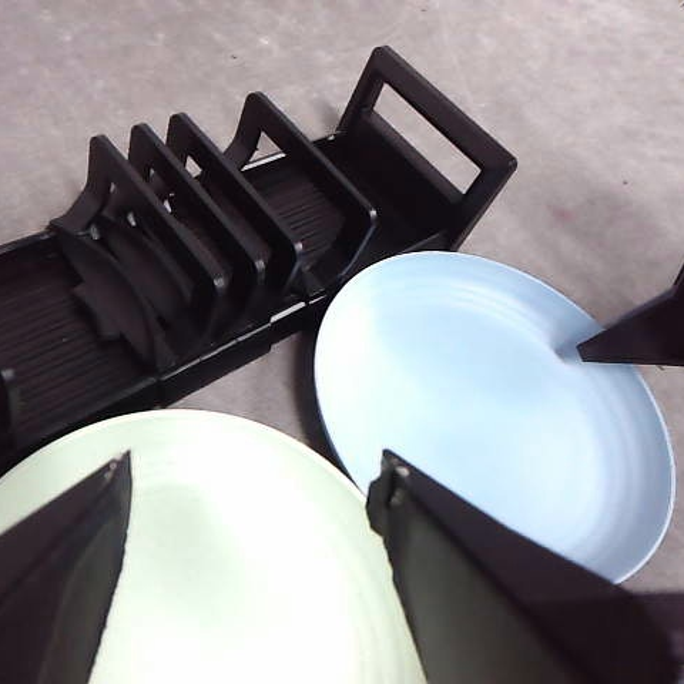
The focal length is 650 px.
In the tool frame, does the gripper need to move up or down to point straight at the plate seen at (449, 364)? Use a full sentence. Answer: In the gripper frame, the vertical direction toward the plate seen at (449, 364) is down.
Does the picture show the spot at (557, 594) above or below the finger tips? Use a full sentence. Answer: The spot at (557, 594) appears below the finger tips in the picture.
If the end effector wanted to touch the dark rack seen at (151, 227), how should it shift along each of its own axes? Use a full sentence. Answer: Measured from the fingertips in the gripper frame, the dark rack seen at (151, 227) lies 0.050 m left, 0.016 m up and 0.193 m forward.
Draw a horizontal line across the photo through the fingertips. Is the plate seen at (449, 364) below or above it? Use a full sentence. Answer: In the photo, the plate seen at (449, 364) is above the fingertips.
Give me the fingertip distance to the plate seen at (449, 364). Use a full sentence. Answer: The plate seen at (449, 364) sits 0.275 m from the gripper's fingertips.
